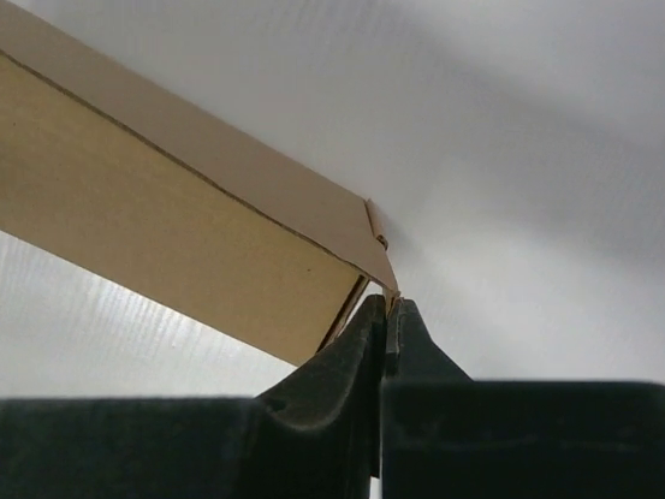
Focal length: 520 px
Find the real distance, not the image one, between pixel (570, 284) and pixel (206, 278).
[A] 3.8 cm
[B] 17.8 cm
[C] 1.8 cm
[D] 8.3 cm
B
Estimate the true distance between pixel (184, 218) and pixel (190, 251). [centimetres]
1.1 cm
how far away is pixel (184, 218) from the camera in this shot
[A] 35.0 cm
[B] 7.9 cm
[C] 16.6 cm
C
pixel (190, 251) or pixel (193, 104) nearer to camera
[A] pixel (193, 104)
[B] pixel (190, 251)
B
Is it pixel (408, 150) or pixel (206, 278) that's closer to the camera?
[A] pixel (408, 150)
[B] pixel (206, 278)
B
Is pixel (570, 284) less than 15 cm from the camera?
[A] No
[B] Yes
A
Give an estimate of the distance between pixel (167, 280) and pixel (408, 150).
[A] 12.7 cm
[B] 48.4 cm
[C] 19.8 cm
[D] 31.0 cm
A
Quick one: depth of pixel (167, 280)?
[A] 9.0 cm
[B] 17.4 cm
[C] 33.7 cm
B
